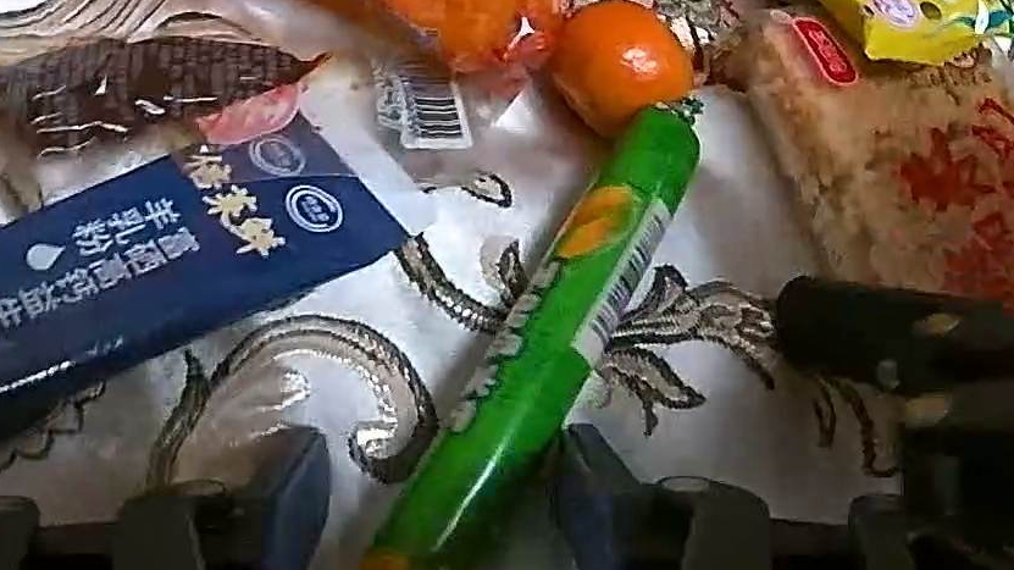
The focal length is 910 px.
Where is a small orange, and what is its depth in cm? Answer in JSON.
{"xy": [616, 62], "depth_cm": 19.1}
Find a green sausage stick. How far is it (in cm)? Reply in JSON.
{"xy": [548, 343], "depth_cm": 15.8}
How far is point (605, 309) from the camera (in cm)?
16.3
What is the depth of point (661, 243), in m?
0.178
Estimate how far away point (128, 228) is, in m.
0.165
